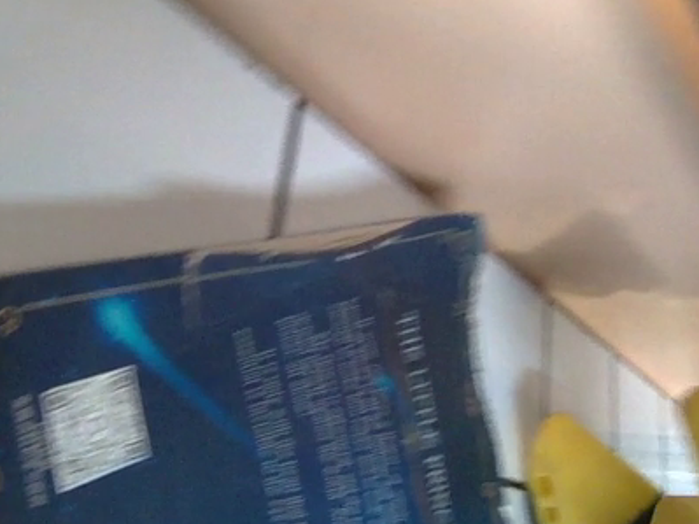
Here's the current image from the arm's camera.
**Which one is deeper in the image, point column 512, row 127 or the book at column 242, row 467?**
Point column 512, row 127

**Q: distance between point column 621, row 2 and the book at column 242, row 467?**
15.4 centimeters

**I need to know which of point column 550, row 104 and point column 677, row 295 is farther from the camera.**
Point column 677, row 295

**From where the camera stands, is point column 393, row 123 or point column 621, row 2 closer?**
Point column 621, row 2

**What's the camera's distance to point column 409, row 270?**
24.6 centimeters

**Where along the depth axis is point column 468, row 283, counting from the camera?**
27.5 centimeters

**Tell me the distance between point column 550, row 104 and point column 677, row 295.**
17.1 centimeters

